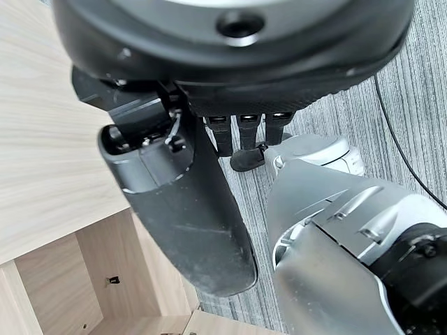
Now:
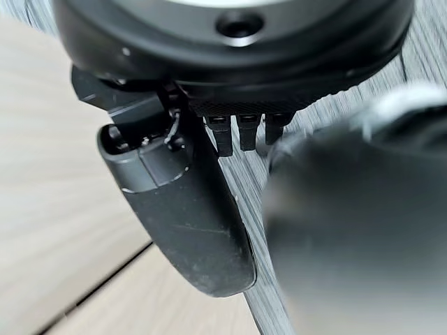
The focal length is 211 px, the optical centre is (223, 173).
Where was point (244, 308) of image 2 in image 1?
[192, 294]
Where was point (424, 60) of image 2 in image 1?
[403, 102]
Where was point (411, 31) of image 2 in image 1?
[398, 71]
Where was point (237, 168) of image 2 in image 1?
hidden
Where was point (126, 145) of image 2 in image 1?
on the gripper
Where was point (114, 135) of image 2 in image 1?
on the gripper
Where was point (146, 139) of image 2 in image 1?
on the gripper
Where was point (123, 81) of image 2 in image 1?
on the gripper
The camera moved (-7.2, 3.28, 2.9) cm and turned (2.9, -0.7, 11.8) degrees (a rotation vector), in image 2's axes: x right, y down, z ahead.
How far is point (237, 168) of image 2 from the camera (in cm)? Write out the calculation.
Match in image 1: hidden, so can't triangulate
Depth by eye ≈ 64.9 cm
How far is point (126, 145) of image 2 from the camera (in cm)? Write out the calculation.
Match in image 1: it moves with the camera, so can't triangulate
Depth by eye ≈ 6.3 cm
